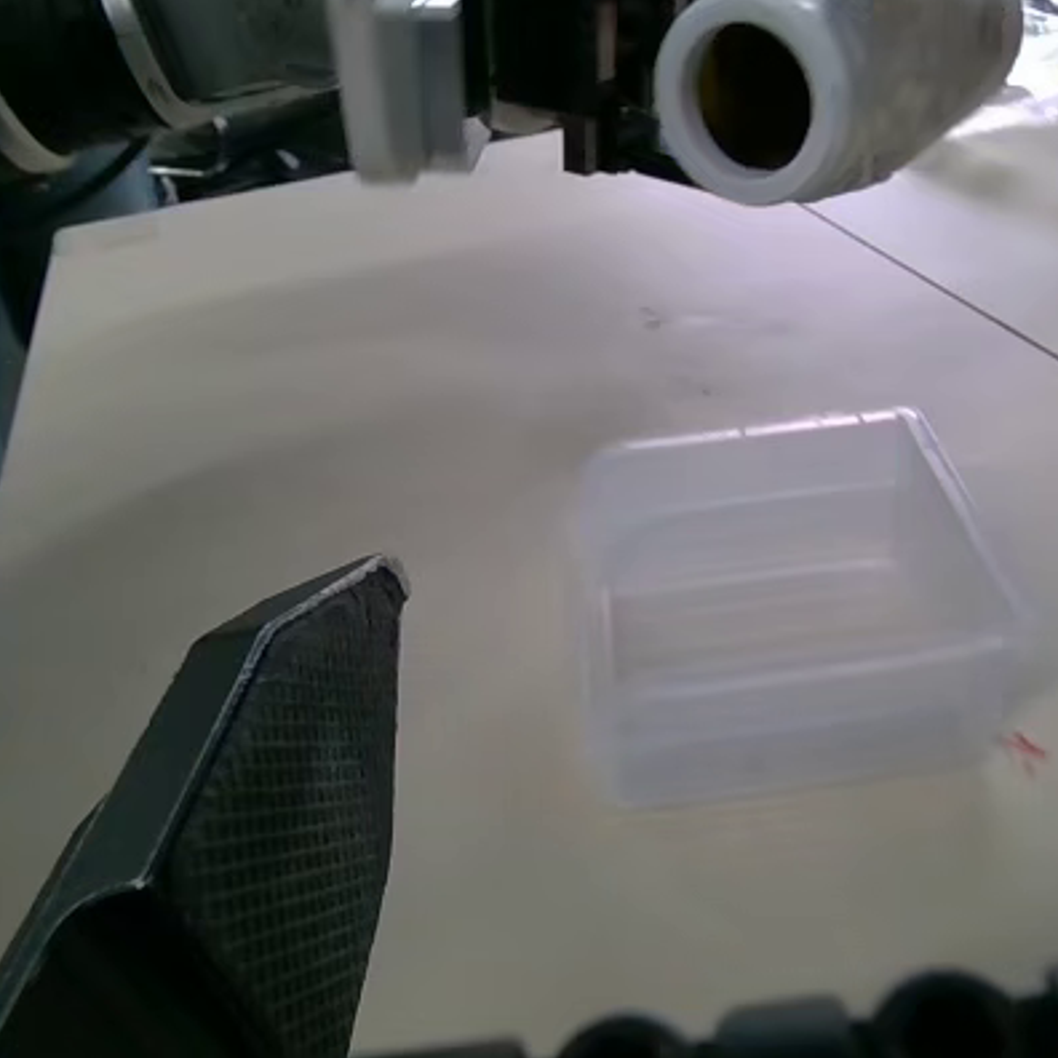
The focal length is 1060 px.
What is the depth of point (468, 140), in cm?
25.5
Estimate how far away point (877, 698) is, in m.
0.256
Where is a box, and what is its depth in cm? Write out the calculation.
Position in the image: (794, 613)
Edge pixels: (581, 632), (1002, 577)
Size in pixels = √((1002 - 581)² + (632 - 577)²) = 425 px
Physical size ≈ 11.3 cm
Distance = focal length · physical size / size in pixels = 1060 · 11.3 / 425 = 28.2 cm
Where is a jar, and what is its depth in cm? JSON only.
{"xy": [834, 68], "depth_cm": 20.2}
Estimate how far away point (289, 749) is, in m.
0.075
